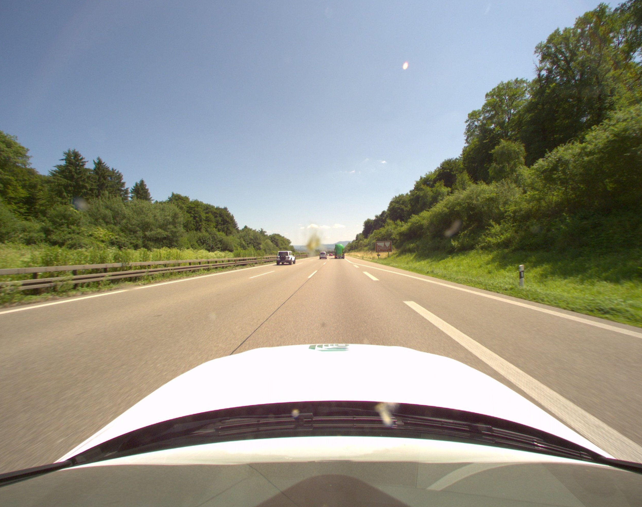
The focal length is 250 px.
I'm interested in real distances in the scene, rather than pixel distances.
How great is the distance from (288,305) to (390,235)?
52646 millimetres

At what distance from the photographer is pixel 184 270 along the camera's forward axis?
17.1m

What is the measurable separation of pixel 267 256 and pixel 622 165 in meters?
39.0

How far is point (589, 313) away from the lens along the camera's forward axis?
569cm

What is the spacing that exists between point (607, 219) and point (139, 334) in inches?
697

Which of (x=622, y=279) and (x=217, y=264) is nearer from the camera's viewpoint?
(x=622, y=279)

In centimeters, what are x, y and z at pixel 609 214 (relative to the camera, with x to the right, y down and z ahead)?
(1325, -175, 1113)

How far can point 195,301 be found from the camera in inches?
326

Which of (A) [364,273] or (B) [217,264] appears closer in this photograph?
(A) [364,273]

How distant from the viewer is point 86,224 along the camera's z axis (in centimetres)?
4066

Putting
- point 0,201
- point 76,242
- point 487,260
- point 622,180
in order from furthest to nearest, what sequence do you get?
point 0,201 → point 76,242 → point 487,260 → point 622,180

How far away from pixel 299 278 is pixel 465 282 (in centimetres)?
881

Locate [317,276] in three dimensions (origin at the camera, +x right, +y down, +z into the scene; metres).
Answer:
(-0.21, 1.50, 16.32)

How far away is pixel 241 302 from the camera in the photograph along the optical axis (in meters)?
7.90

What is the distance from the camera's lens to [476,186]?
77.2 ft

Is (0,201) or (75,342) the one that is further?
(0,201)

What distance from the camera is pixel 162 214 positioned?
5542cm

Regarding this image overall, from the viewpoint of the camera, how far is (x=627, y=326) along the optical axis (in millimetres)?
4741

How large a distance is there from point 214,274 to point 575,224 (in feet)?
72.7

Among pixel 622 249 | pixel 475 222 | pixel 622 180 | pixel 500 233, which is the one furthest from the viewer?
pixel 475 222

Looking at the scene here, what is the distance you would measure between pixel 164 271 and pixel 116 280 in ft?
8.67

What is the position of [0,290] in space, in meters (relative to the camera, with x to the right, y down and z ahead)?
(-9.93, 1.14, 7.89)

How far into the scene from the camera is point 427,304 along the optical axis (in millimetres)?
7035
